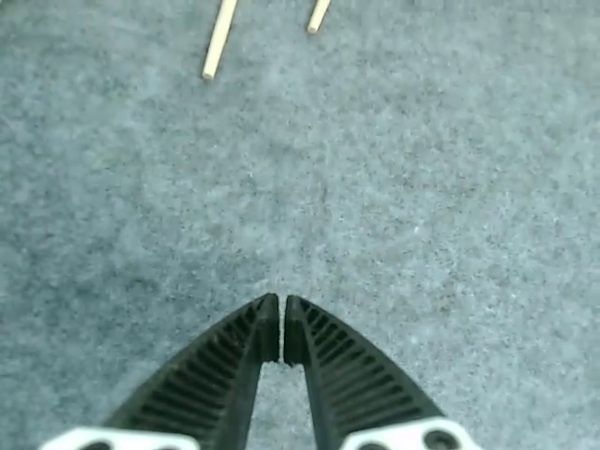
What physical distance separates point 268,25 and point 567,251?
0.183 metres

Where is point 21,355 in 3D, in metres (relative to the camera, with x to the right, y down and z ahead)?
(-0.101, 0.045, 0.146)

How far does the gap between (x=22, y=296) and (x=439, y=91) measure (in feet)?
0.676

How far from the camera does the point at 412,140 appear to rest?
207 mm

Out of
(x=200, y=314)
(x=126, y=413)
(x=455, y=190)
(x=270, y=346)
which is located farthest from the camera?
(x=455, y=190)

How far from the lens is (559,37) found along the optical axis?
0.251 metres

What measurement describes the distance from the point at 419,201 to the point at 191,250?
0.339 ft

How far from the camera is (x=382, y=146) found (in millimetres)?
203

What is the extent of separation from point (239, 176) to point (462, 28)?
0.156 m

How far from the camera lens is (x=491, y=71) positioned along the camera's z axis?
0.759 feet

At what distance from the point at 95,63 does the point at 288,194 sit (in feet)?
0.349

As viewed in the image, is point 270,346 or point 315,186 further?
point 315,186

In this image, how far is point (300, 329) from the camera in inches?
4.45

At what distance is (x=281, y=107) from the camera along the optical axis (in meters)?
0.201

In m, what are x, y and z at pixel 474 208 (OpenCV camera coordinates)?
(0.075, -0.007, 0.199)

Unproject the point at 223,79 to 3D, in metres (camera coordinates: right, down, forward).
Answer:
(-0.043, -0.069, 0.200)

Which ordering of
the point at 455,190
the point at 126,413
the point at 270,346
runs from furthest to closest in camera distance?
the point at 455,190, the point at 270,346, the point at 126,413

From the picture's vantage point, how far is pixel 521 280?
0.625ft

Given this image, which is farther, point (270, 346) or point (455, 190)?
point (455, 190)

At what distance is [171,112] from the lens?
19.0 centimetres

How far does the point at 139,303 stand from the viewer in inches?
6.25

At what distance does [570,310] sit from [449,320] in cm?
5.9
